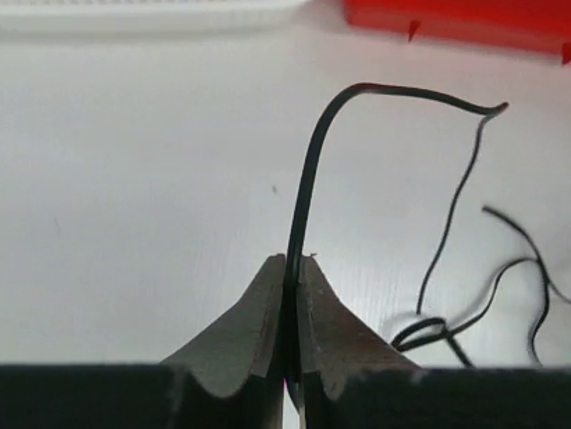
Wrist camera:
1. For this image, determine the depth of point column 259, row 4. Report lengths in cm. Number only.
39.8
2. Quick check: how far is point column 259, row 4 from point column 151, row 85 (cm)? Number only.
13.3
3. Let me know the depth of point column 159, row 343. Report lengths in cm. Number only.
45.3
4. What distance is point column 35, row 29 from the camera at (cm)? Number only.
47.2
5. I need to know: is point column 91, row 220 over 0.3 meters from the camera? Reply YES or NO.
YES
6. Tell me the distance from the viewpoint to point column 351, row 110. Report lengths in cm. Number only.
48.2
